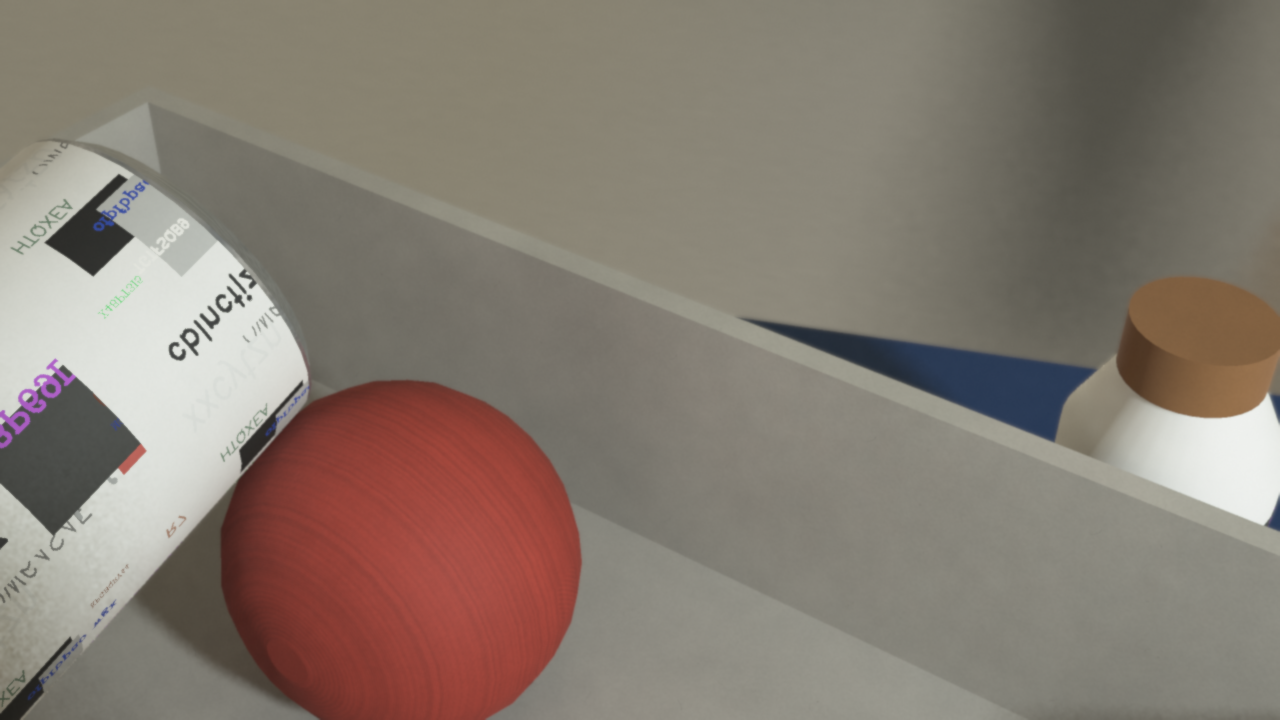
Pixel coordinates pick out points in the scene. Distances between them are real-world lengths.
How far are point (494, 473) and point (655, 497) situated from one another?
0.271ft

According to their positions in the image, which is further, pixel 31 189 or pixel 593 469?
pixel 593 469

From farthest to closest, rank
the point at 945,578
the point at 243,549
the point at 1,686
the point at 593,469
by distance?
the point at 593,469
the point at 945,578
the point at 243,549
the point at 1,686

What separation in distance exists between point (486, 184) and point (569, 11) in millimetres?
429

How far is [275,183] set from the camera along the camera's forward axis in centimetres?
42.2

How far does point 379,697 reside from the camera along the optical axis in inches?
12.65

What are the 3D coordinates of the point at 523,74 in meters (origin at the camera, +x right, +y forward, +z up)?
(-0.139, 1.965, 0.342)

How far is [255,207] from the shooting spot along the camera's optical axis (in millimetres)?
432

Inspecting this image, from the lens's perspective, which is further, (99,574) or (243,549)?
(243,549)

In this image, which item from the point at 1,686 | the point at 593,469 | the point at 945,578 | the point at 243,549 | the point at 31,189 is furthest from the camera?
the point at 593,469

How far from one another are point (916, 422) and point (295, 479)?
0.415 feet

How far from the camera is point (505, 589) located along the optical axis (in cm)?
32.0

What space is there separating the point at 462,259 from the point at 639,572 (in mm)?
87

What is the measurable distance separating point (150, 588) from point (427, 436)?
110 mm

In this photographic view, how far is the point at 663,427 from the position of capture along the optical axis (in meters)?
0.386

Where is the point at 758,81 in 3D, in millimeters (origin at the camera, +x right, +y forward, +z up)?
(142, 1962, 333)

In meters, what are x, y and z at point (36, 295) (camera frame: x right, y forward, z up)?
(-0.104, 0.284, 0.011)

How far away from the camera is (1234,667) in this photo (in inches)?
12.84

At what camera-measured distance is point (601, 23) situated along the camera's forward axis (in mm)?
2076

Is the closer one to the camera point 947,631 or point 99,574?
point 99,574

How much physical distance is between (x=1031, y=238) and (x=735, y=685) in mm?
1397

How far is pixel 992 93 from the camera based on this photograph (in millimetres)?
1948

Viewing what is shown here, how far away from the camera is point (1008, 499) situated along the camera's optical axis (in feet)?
1.105
